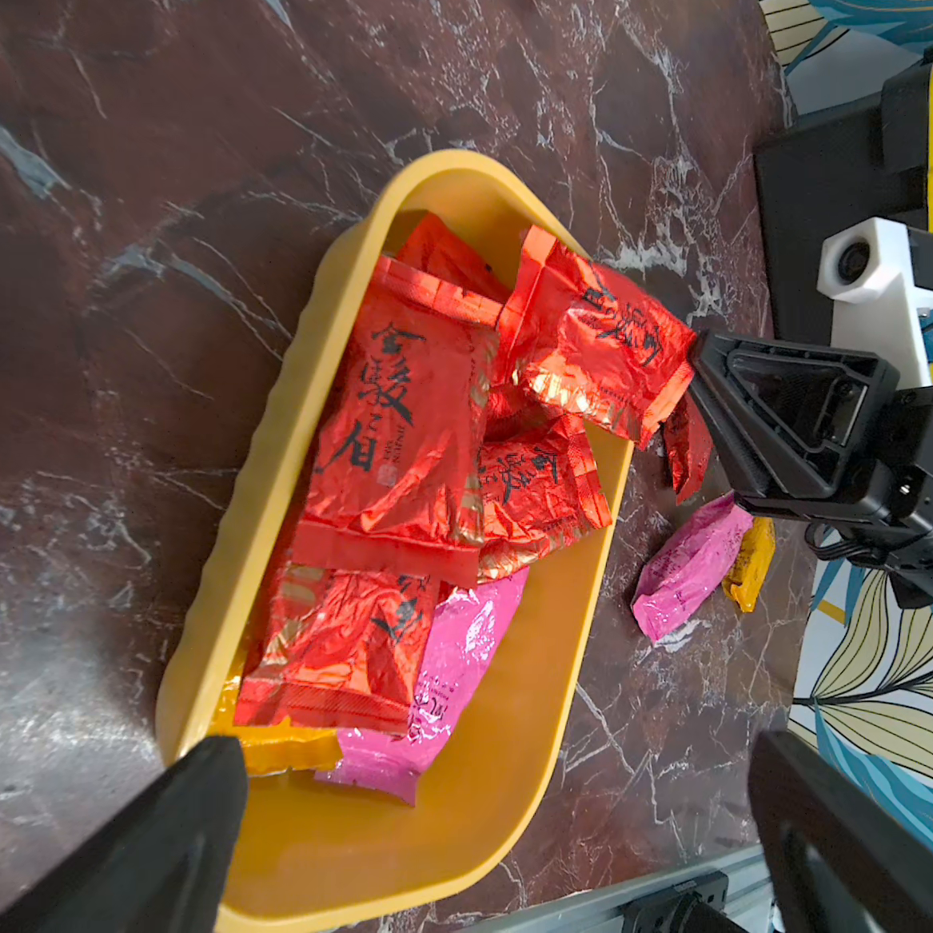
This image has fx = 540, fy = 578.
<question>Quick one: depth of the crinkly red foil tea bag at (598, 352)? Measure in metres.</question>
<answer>0.22 m</answer>
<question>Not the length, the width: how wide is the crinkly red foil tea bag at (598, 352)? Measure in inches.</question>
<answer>2 in</answer>
